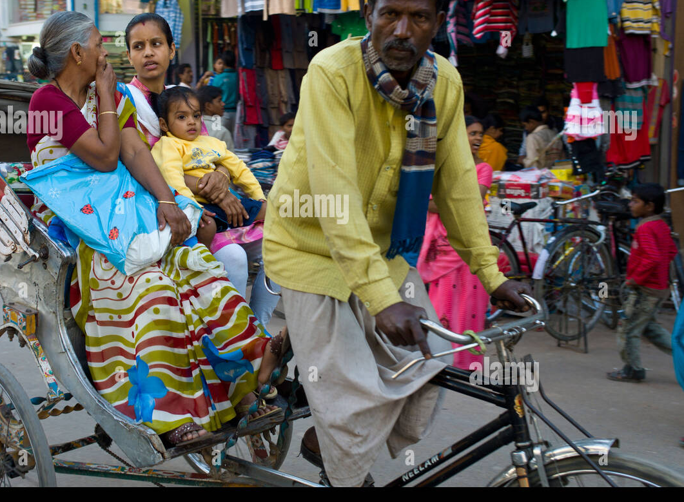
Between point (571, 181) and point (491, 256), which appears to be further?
point (571, 181)

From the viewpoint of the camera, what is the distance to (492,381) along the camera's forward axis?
6.93ft

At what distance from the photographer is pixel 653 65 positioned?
7.11 meters

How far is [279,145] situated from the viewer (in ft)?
25.8

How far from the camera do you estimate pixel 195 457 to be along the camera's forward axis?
3.22m

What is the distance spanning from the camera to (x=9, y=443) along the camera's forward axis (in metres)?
2.80

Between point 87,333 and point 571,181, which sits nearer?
point 87,333

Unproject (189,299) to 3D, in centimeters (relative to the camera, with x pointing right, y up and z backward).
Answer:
(-54, -17, -270)

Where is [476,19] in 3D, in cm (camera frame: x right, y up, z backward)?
(125, 217, -719)

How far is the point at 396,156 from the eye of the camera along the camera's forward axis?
7.33 feet

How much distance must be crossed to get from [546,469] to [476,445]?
201mm

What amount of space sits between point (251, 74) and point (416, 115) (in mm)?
7486

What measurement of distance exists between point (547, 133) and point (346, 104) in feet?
20.3

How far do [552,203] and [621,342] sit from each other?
1882mm

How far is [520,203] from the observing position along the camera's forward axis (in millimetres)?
6612

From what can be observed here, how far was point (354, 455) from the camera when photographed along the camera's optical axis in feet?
7.21

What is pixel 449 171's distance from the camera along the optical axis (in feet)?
7.88

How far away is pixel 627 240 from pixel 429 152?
15.8 ft

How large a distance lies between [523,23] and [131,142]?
513cm

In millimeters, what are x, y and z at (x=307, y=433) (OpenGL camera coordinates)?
(-121, -630, -2665)

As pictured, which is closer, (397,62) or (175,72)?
(397,62)

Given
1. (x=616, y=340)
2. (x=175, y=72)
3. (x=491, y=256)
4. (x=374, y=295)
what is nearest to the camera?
(x=374, y=295)

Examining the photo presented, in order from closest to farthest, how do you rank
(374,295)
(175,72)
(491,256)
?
(374,295) < (491,256) < (175,72)
